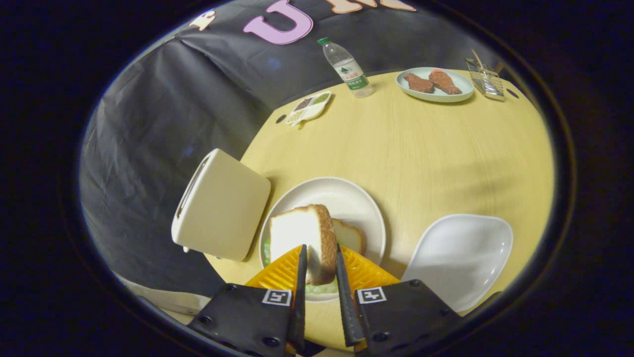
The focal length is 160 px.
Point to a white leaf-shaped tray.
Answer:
(458, 255)

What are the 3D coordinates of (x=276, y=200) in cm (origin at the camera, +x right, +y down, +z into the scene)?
(-9.8, 3.8, 34.0)

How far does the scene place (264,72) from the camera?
22.54 inches

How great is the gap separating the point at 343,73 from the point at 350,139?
0.209 m

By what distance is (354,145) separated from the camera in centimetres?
30.2

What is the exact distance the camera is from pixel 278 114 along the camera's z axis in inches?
25.72

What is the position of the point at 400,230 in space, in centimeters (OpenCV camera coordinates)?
(10.3, 6.9, 18.6)

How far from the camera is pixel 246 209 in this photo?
0.297 meters

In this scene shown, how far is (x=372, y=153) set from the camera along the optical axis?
27.0 cm

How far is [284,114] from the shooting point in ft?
1.970

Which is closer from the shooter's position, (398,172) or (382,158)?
(398,172)

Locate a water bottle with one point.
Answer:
(347, 67)

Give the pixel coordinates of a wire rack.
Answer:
[487, 79]

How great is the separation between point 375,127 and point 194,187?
1.176 feet

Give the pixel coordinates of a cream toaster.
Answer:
[222,204]

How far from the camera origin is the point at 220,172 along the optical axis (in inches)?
9.93

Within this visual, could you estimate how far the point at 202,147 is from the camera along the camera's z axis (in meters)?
0.657

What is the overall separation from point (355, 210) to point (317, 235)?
0.104 meters

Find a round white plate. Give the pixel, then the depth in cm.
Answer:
[347,198], 23.6 cm

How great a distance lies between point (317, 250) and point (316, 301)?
113 millimetres

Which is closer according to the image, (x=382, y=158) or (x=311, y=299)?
(x=311, y=299)

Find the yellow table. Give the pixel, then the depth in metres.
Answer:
[421, 148], 0.219 metres

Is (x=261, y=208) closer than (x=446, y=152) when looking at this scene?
No
